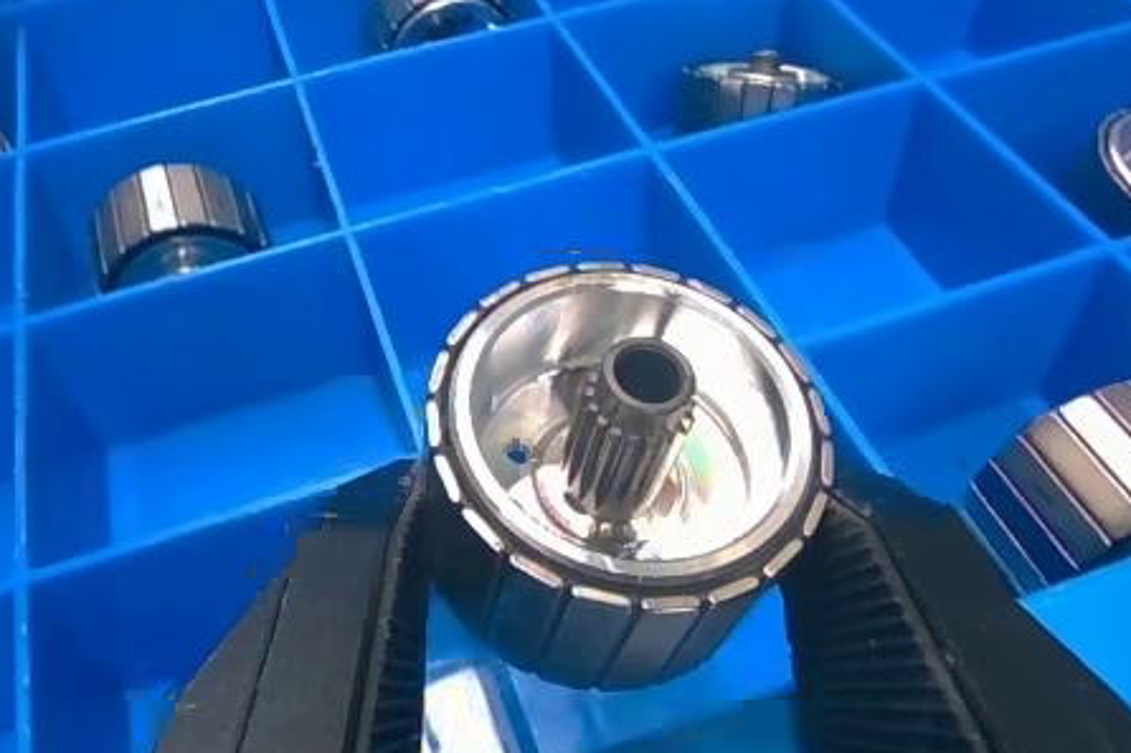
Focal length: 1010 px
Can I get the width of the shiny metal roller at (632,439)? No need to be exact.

34 mm

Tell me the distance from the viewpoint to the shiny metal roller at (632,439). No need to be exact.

81 mm

